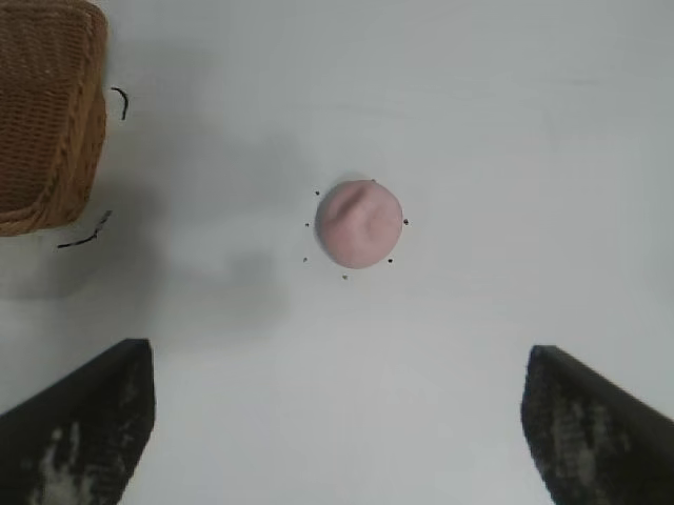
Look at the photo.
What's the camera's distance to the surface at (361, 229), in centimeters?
36.4 cm
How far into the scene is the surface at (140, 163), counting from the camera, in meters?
0.396 m
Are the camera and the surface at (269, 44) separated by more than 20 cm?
yes
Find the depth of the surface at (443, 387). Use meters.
0.363 m
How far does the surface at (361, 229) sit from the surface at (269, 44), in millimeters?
167 mm
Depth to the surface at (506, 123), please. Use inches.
15.8 in
